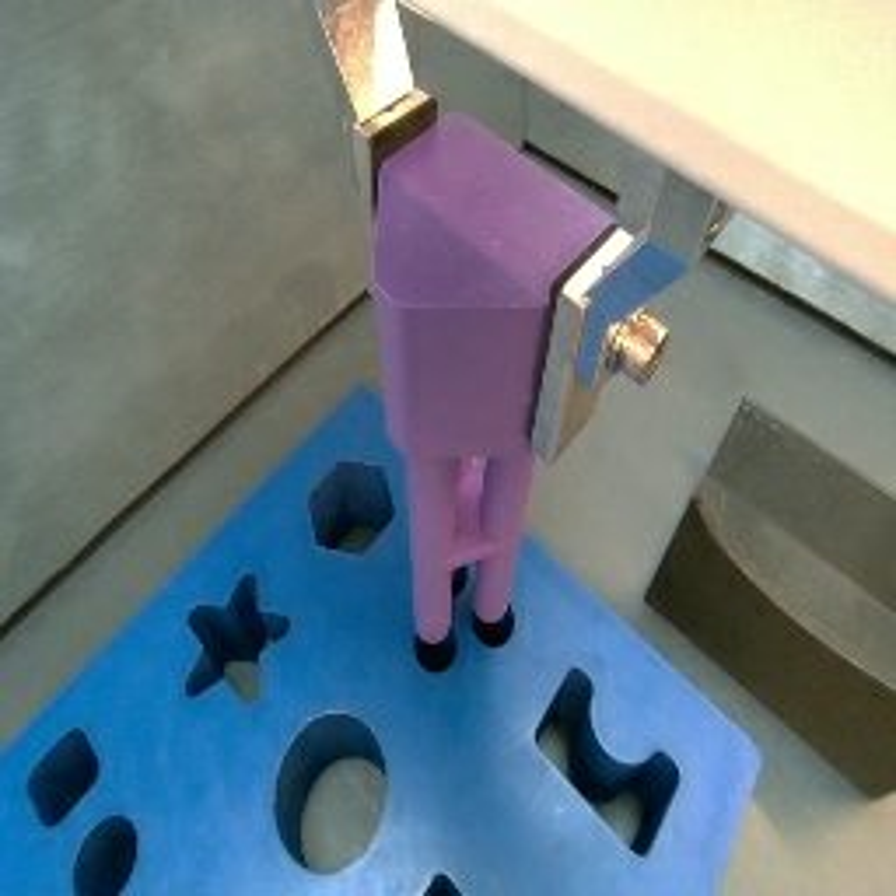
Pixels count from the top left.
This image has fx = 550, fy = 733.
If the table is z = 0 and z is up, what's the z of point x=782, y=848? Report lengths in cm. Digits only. 0.0
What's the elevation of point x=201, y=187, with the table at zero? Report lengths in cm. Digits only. 10.7
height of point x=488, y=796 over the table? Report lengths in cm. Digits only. 4.9
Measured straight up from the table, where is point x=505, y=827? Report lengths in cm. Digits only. 4.9
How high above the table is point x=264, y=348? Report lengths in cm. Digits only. 1.8
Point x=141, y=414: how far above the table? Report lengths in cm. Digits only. 3.8
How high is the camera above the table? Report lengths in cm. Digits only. 27.2
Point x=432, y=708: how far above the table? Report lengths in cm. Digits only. 5.0
